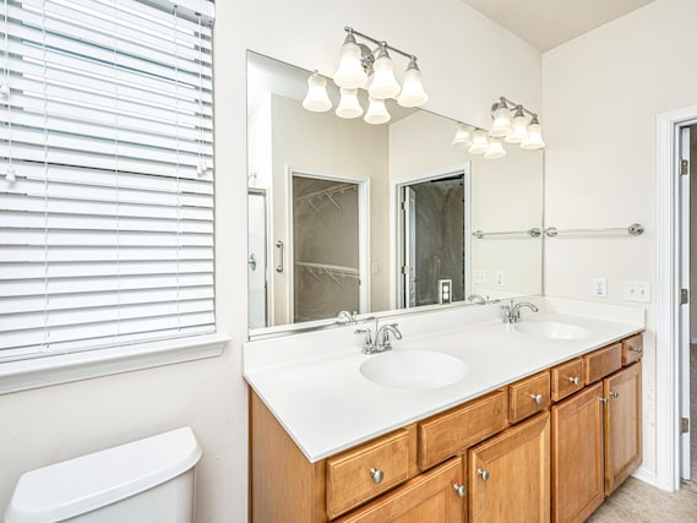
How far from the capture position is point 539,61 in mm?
2370

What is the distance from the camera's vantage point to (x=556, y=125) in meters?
2.32

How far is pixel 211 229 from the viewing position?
113 cm

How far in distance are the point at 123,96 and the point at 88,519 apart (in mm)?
1124

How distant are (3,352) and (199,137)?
0.81 metres

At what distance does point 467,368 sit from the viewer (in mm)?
1272

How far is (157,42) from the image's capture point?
1049 millimetres

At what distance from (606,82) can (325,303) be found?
218 centimetres

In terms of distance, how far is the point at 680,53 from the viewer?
1.84 metres

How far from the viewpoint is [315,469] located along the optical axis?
77cm

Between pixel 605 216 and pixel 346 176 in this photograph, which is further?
pixel 605 216

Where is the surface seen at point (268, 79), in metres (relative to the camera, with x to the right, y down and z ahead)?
(-0.30, -0.69, 1.26)

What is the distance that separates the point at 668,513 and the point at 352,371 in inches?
71.8

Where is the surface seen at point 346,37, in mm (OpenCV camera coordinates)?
(-13, -950, 1422)

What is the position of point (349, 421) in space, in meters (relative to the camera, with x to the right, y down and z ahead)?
(0.00, 0.41, 0.86)

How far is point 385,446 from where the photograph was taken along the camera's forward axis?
0.86 meters

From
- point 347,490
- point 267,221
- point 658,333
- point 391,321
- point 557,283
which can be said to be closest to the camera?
point 347,490

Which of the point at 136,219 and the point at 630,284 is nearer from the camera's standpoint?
the point at 136,219

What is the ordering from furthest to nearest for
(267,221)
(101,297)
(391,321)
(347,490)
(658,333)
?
1. (658,333)
2. (391,321)
3. (267,221)
4. (101,297)
5. (347,490)

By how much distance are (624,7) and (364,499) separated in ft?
9.02

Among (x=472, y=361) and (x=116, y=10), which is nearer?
(x=116, y=10)

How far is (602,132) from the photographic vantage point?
6.93 ft

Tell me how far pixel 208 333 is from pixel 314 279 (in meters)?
0.47
